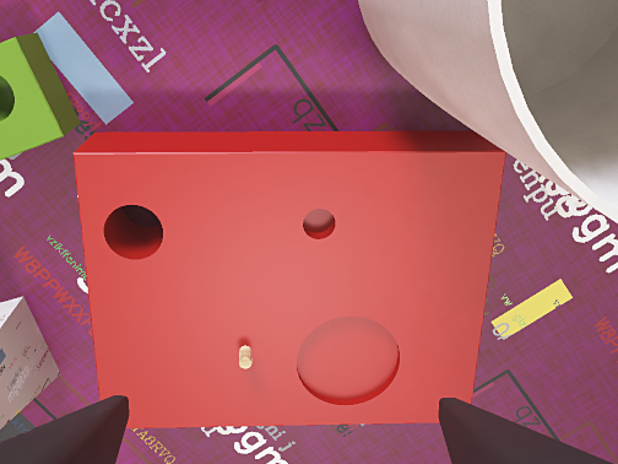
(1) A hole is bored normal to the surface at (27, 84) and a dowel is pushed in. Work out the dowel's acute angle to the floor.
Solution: 89 degrees
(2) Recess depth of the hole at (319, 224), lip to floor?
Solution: 0.6 cm
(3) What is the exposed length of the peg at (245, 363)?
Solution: 0.9 cm
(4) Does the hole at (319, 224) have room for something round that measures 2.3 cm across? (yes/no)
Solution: No
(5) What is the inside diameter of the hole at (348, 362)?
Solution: 4.2 cm
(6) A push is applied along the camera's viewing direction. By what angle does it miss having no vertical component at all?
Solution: 67 degrees
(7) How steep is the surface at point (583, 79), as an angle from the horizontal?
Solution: 87 degrees
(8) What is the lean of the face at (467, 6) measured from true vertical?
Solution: 0 degrees
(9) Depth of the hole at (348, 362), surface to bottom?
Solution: 0.4 cm
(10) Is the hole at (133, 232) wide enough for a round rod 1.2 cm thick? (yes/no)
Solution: Yes
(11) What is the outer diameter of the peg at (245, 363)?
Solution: 0.5 cm
